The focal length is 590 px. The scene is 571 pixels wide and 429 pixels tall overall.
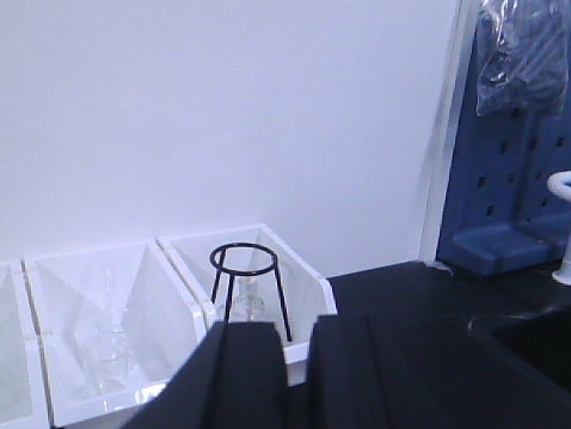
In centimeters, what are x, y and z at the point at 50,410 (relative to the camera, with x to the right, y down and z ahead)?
(-21.1, 17.7, 54.2)

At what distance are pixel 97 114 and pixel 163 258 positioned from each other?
0.611 ft

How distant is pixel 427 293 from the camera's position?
915 mm

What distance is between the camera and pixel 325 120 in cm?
82.7

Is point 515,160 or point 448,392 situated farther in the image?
point 515,160

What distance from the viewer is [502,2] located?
0.830m

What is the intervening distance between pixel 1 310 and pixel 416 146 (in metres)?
0.619

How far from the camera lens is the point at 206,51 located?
0.709m

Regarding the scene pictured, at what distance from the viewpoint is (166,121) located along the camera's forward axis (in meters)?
0.718

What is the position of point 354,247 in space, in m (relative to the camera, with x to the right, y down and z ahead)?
(0.111, 0.054, 0.944)

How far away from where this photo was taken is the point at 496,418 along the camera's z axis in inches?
26.10

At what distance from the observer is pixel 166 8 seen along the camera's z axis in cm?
66.8

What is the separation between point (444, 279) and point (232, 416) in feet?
3.008

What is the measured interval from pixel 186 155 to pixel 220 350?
0.663 m

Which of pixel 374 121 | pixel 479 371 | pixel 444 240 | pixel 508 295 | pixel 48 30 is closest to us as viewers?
pixel 48 30

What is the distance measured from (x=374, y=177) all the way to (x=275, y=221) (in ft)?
0.576

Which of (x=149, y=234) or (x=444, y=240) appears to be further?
(x=444, y=240)

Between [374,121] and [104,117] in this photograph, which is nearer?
[104,117]

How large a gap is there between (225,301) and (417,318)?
12.17 inches

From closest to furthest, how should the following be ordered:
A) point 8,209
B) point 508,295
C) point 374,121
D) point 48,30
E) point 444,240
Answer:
1. point 48,30
2. point 8,209
3. point 374,121
4. point 508,295
5. point 444,240

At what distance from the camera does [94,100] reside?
0.670 meters

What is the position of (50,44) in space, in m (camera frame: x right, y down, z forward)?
(-0.247, -0.179, 0.627)

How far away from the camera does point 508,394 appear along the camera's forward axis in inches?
27.69
